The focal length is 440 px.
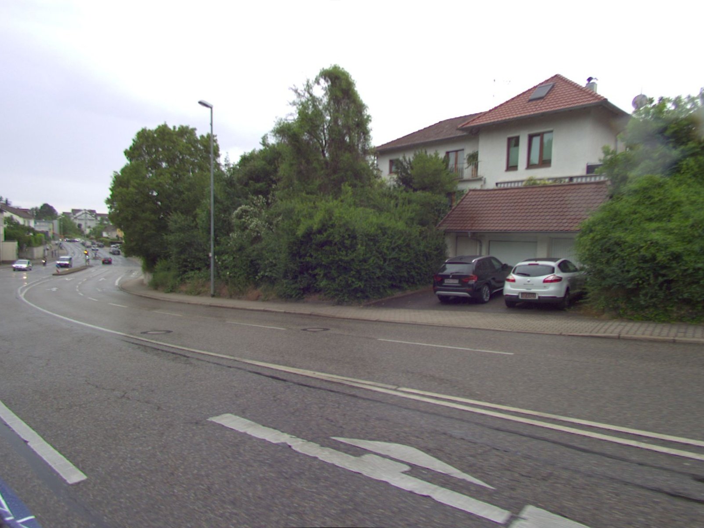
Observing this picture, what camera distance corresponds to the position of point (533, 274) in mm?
13138

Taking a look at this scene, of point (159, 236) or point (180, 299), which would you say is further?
point (159, 236)

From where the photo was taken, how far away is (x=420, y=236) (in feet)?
61.6

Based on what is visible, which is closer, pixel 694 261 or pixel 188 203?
pixel 694 261

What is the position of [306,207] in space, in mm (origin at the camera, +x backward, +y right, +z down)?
(-18369, -1925, -2303)

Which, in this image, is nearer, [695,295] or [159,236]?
[695,295]

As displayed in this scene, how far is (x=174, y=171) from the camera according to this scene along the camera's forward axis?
35784mm

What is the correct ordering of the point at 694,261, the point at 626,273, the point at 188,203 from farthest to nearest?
the point at 188,203
the point at 626,273
the point at 694,261

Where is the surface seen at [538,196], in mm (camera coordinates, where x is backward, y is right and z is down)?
(-17540, 7339, -2608)

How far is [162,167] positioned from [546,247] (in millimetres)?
30341

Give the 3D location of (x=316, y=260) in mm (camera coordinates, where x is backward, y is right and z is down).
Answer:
(-17855, -1477, -156)

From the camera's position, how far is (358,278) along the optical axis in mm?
17108

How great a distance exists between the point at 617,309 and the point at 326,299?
10.2 meters

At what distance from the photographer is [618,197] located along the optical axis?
48.1 ft

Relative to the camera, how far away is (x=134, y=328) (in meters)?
11.6

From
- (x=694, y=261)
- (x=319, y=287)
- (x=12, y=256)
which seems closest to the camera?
(x=694, y=261)

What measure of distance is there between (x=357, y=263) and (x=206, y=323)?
630 centimetres

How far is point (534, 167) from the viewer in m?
23.0

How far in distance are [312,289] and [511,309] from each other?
847 centimetres

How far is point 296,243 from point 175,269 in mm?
14923

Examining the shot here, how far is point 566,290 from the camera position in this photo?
12.9m

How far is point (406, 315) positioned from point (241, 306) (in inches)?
323

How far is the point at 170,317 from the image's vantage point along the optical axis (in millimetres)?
14535
